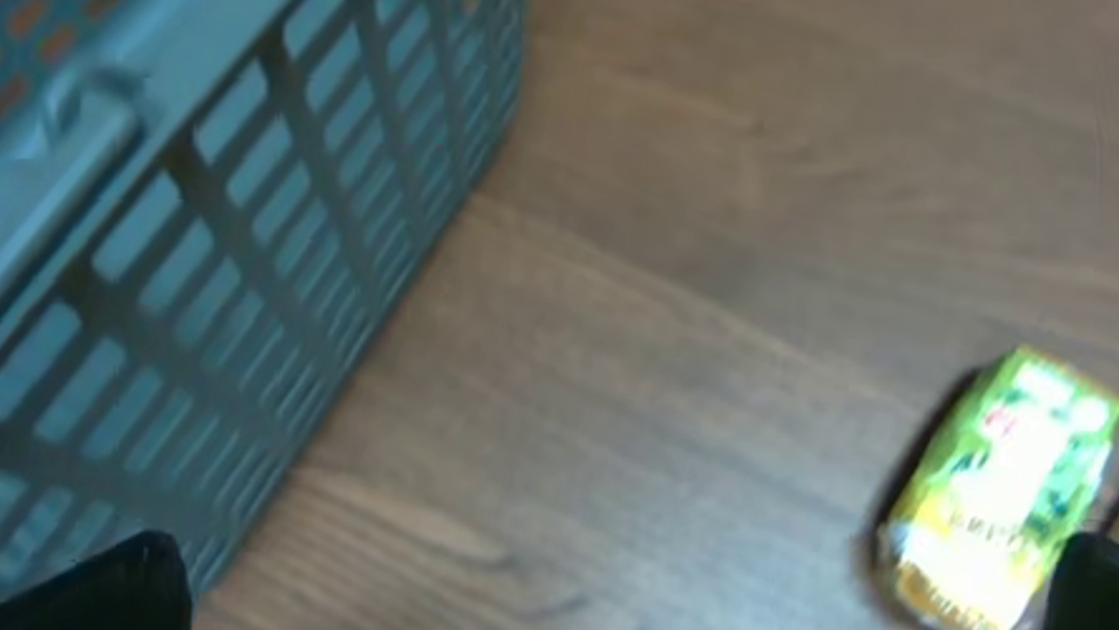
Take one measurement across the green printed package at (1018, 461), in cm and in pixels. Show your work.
Actual size ≈ 13.7 cm
Endpoints: (923, 620), (1072, 372)
Apparent size = sqrt((1072 - 923)^2 + (620 - 372)^2) = 289 px
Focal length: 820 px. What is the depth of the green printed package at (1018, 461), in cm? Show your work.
Distance from the camera = focal length * actual size / apparent size = 820 * 13.7 / 289 = 38.9 cm
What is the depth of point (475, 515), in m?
0.391
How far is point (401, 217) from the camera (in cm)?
35.6
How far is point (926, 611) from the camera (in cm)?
35.4
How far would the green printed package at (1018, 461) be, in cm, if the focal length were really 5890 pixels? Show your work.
Distance from the camera = focal length * actual size / apparent size = 5890 * 13.7 / 289 = 279.2 cm
